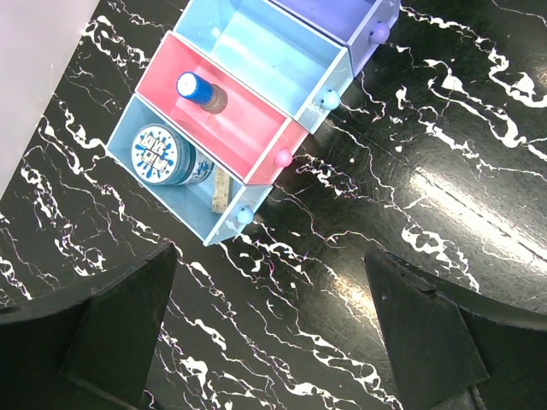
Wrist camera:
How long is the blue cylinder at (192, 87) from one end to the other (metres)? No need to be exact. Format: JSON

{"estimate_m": 0.04}

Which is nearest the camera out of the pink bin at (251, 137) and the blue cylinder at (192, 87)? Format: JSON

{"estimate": "blue cylinder"}

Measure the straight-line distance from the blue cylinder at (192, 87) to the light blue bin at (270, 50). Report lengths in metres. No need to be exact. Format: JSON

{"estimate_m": 0.10}

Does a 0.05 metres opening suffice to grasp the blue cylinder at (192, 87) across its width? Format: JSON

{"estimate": true}

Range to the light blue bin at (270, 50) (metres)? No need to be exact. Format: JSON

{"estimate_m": 0.38}

